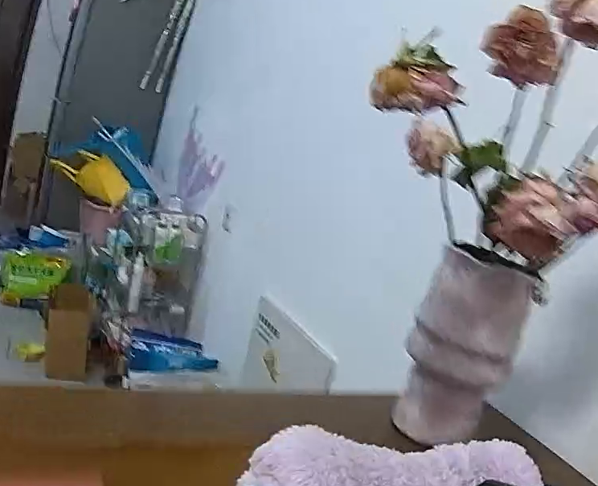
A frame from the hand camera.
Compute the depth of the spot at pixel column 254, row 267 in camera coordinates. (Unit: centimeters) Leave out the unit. 179.0
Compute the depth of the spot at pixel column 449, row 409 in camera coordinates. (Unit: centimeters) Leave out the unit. 68.4
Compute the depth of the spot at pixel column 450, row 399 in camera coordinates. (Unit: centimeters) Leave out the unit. 68.2
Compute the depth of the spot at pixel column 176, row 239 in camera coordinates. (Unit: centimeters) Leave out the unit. 199.9
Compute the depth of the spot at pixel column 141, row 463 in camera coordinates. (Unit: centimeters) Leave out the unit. 44.2
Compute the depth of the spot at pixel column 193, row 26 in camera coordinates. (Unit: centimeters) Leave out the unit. 278.2
